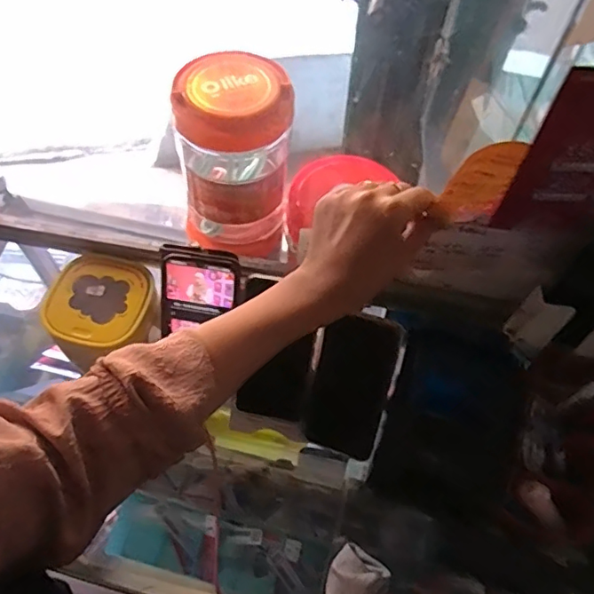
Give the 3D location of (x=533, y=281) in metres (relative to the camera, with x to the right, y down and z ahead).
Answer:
(0.213, -0.014, 0.492)

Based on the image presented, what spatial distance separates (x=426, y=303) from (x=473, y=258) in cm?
7.4

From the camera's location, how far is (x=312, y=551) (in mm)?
648

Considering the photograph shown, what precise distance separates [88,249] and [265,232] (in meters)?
0.199

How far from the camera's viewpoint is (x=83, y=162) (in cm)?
221.1

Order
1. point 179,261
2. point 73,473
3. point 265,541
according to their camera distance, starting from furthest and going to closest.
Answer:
1. point 265,541
2. point 179,261
3. point 73,473

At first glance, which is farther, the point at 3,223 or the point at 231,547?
the point at 231,547

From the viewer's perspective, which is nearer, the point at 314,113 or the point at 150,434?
the point at 150,434

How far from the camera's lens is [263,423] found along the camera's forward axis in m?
0.579

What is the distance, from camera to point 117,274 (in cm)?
56.1

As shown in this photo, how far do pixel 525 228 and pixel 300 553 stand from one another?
462 millimetres

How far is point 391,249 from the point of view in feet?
1.304

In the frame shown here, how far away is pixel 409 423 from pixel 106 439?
332mm

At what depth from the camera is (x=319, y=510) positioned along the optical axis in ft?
2.195

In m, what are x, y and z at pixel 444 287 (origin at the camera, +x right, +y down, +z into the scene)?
(0.143, -0.009, 0.522)

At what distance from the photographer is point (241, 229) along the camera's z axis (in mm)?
566

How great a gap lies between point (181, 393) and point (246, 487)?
40.8cm

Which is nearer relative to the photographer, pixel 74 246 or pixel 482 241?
pixel 482 241

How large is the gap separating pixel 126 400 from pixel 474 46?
84.0 centimetres

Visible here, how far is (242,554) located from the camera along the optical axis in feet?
2.138

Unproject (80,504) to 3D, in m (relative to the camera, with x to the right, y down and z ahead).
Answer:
(-0.139, 0.133, 0.326)

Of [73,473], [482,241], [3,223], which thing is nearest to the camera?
[73,473]

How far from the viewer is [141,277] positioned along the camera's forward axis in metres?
0.559
